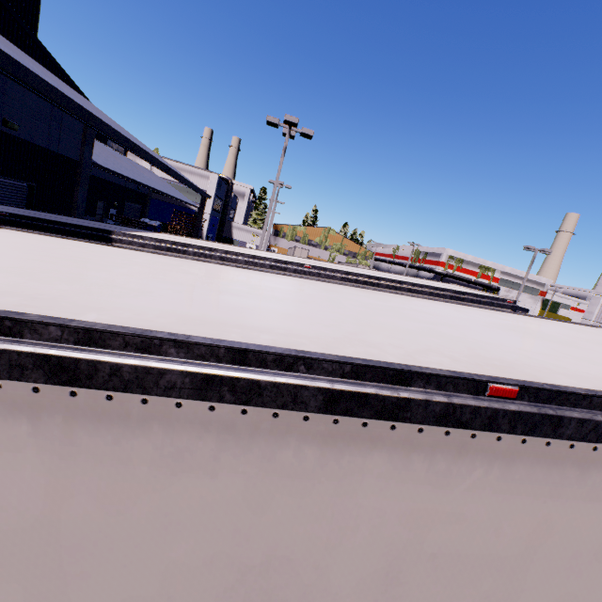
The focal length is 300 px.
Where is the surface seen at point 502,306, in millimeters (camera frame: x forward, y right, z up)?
(6664, 4467, -115)

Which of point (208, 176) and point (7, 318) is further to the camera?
point (208, 176)

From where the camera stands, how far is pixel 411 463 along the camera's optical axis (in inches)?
49.9

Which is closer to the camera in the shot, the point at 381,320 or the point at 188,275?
the point at 381,320

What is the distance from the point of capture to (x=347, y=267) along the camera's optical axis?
26.3 ft

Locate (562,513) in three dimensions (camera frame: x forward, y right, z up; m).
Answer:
(1.41, 1.22, -0.99)

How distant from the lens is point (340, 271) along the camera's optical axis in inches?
244

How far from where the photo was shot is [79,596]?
48.8 inches

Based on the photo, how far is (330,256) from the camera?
70.1 m

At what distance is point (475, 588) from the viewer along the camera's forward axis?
1.45 meters

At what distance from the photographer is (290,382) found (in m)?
1.12

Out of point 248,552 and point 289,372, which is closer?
point 289,372

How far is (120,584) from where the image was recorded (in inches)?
49.1

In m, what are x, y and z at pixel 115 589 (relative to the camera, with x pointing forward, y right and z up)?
(1.25, -0.77, -1.20)

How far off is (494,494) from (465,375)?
62 centimetres

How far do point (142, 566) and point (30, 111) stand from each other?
1586 cm

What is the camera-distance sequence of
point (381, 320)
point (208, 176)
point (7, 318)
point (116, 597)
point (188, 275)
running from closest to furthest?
point (7, 318) → point (116, 597) → point (381, 320) → point (188, 275) → point (208, 176)

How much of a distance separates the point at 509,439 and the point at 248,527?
45.8 inches

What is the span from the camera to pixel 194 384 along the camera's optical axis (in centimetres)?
109

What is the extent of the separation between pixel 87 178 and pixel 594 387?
63.1ft

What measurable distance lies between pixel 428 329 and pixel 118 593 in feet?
6.89

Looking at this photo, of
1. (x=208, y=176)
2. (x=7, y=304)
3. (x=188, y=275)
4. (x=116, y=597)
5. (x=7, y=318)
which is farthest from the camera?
(x=208, y=176)

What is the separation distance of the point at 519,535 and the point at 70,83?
732 inches
